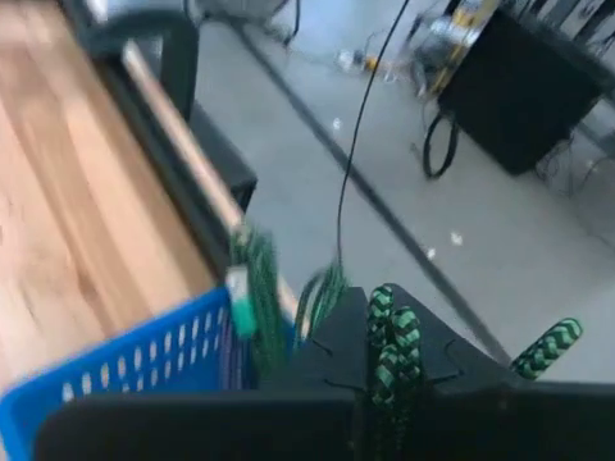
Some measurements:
- Between pixel column 496, row 260 and pixel column 509, row 155, how far is it? (in m)
- About 0.68 m.
- I'd like the distance from the camera to pixel column 509, row 155. (in m)
- About 2.02 m from the camera.
- So how far away from us is pixel column 434, row 274 in this picture? (in m)
- I'd estimate 1.48 m.
